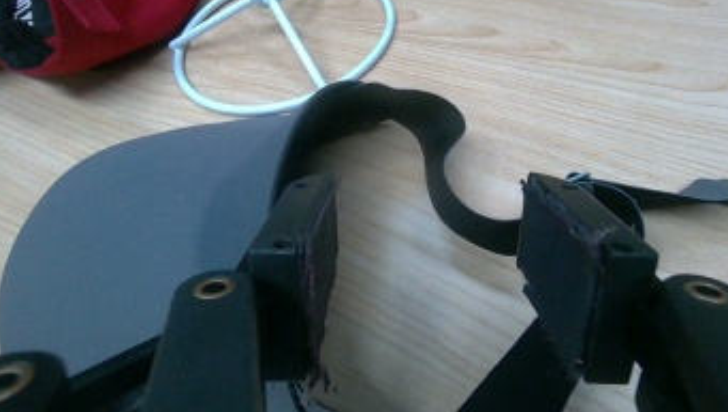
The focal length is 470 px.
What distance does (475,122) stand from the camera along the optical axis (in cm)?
22.1

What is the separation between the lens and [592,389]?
151mm

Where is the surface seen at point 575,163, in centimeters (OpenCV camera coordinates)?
(9.3, -1.9, 19.9)

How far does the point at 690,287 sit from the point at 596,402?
9.9cm

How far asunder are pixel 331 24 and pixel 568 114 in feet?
0.50

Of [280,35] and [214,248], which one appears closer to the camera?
[214,248]

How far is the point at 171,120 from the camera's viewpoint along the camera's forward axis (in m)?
0.26

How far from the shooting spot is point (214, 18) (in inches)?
10.75

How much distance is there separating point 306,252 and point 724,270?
6.53 inches

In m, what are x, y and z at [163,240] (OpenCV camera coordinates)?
(-0.069, 0.012, 0.164)

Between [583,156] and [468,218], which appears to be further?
[583,156]

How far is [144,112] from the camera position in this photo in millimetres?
267

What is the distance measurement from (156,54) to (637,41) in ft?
0.93

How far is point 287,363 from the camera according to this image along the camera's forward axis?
8.0 centimetres

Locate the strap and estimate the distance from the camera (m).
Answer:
(436, 148), 0.198 m

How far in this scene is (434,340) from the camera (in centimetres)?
16.9

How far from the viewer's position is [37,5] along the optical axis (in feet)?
0.89

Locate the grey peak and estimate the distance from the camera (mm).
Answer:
(146, 223), 170 mm

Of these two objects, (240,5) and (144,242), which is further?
(240,5)
